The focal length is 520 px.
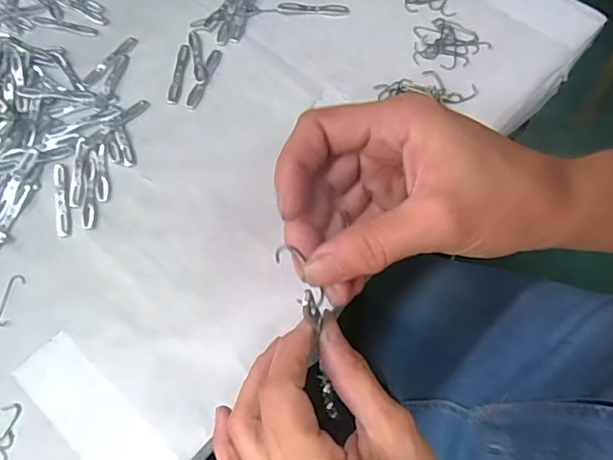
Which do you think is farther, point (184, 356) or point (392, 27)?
point (392, 27)

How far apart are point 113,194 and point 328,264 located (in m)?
0.30

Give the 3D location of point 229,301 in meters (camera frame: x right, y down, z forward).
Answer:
(-0.059, 0.055, 0.401)

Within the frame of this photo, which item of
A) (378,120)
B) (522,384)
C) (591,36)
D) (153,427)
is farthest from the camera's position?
(591,36)

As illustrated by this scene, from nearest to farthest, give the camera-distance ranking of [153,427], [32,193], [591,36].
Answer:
[153,427], [32,193], [591,36]

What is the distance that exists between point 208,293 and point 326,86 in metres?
0.22

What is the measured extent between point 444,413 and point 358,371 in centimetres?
23.7

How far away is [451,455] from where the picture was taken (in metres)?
0.41

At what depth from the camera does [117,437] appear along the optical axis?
36.3cm

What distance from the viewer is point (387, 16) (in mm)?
515

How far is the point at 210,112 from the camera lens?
0.48 metres

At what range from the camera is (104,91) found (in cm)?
48.8

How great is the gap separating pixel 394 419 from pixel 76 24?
1.638 ft

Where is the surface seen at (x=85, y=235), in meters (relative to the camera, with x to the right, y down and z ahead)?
(-0.181, 0.005, 0.429)

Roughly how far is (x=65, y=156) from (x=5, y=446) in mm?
235

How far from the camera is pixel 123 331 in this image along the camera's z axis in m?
0.40

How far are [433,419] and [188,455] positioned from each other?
201 millimetres

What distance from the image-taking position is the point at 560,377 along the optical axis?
1.228 ft

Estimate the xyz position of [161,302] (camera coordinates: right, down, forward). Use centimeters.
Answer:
(-11.2, 5.6, 40.3)

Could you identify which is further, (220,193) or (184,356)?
(220,193)

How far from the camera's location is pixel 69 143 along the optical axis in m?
0.47

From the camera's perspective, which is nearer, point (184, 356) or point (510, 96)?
point (184, 356)

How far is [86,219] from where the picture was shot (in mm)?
434
